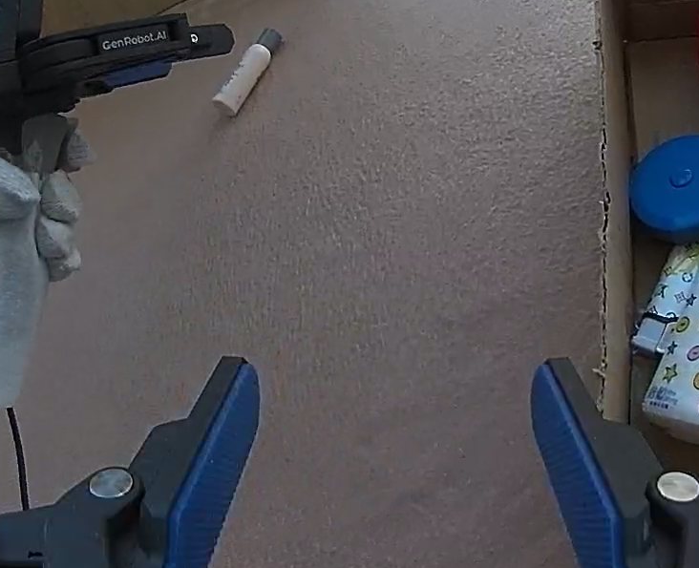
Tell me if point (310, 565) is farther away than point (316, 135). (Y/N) N
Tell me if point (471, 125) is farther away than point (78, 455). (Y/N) N
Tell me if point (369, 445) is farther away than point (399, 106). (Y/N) N
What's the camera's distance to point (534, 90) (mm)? 295 mm from the camera.
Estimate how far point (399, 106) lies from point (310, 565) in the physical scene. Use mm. ~257 mm
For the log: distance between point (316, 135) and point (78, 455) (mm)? Approximately 271 mm.
